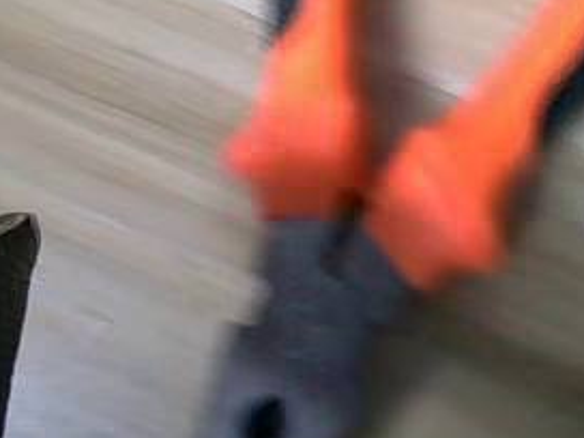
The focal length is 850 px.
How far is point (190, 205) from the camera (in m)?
0.144
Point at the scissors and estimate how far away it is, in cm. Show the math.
Position in the image: (359, 245)
Endpoints: (238, 131), (501, 262)
Apparent size = sqrt((501 - 238)**2 + (262 - 131)**2) = 294 px
Real size ~ 4.2 cm
Distance from the camera = focal length * real size / apparent size = 850 * 4.2 / 294 = 12.1 cm
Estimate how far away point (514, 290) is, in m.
0.127
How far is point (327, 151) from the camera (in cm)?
12.0
